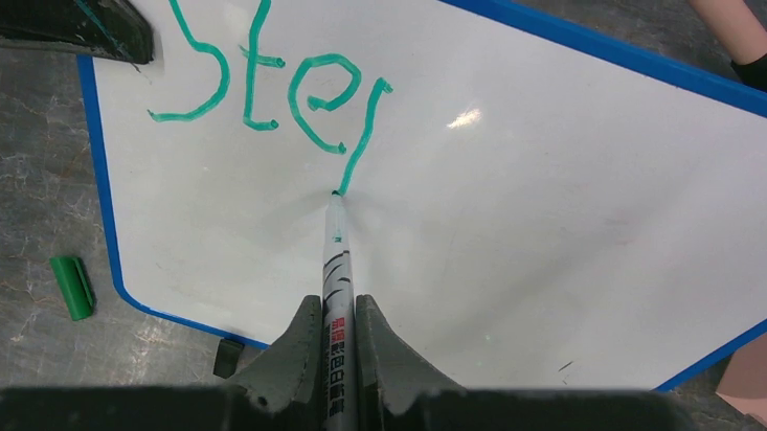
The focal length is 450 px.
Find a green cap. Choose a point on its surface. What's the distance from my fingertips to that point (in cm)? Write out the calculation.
Where the fingertips would meet: pixel (342, 304), depth ~ 14.9 cm
Green cap: pixel (66, 266), depth ~ 27.9 cm
Forward = object depth - fingertip depth = 27.9 - 14.9 = 13.0 cm
Right of the fingertips ~ -17.3 cm
Down from the fingertips ~ -0.9 cm
Straight-line distance = sqrt(forward**2 + right**2 + down**2) = sqrt(13.0**2 + (-17.3)**2 + (-0.9)**2) = 21.7 cm
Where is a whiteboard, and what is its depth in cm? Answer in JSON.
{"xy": [568, 199], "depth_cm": 17.3}
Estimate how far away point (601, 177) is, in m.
0.17
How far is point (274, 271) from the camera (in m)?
0.23
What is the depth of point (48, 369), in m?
0.28
